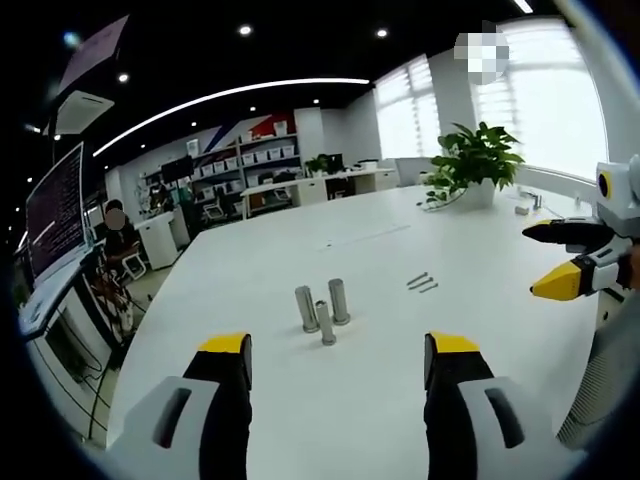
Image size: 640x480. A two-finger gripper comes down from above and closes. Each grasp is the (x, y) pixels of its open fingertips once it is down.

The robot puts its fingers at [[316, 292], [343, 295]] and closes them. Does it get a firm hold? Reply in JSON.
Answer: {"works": false, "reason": "finger_hits_object"}

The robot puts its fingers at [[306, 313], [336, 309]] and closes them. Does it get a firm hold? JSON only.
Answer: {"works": false, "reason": "finger_hits_object"}

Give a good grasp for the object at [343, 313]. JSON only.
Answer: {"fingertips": [[323, 304], [353, 300]]}

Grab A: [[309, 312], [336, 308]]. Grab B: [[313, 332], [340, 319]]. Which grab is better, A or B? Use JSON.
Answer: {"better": "B", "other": "misses"}

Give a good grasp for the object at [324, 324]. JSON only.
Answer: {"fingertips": [[310, 326], [339, 320]]}

